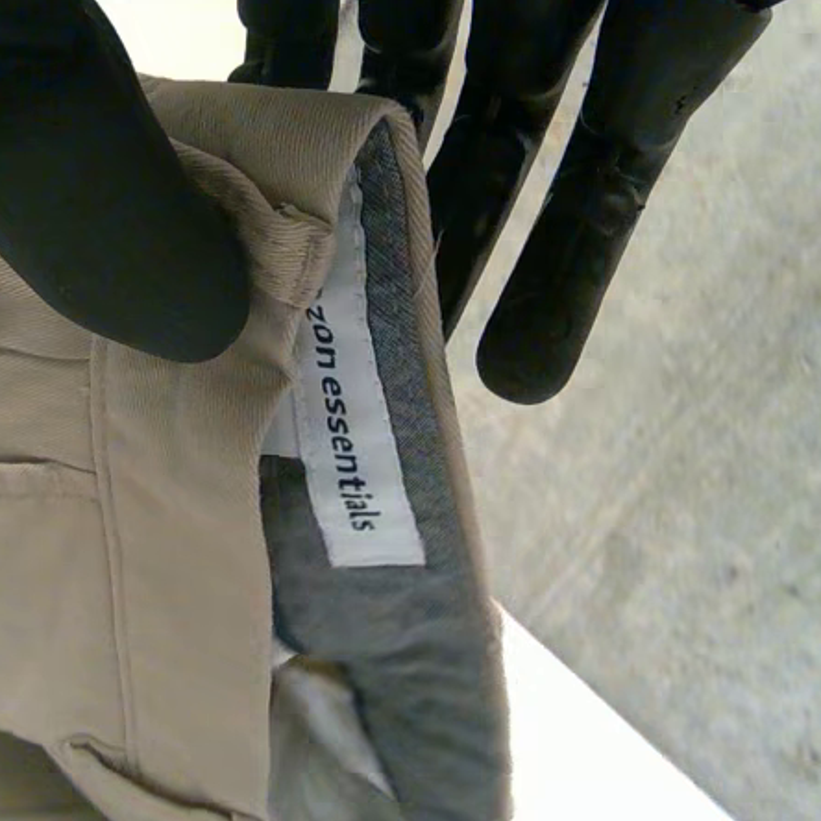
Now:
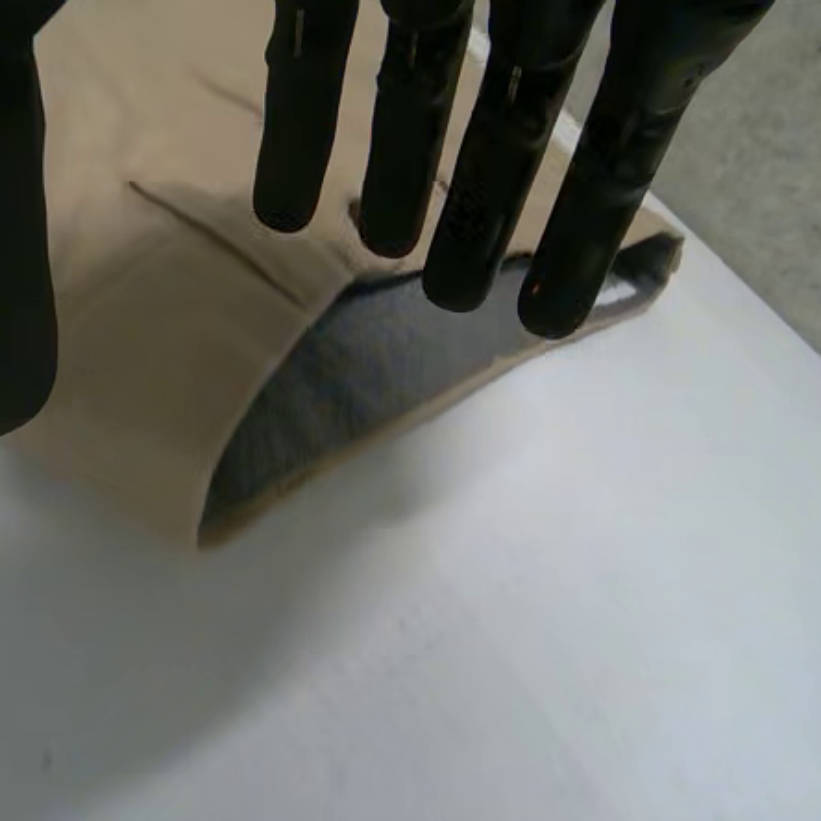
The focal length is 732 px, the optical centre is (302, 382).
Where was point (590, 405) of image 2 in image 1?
out of view
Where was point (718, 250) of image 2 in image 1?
[686, 770]
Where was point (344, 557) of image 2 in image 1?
out of view
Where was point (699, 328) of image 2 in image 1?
out of view
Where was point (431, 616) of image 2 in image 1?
out of view
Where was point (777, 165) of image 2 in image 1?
[722, 684]
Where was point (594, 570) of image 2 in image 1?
out of view
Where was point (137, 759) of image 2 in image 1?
out of view
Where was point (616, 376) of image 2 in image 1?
out of view
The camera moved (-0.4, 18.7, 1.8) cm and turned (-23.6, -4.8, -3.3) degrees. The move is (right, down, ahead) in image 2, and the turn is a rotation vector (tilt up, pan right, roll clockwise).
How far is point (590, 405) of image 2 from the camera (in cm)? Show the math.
Match in image 1: out of view, so can't triangulate
Depth by eye ≈ 33.1 cm
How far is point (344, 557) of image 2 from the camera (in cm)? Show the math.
Match in image 1: out of view, so can't triangulate
Depth by eye ≈ 21.7 cm
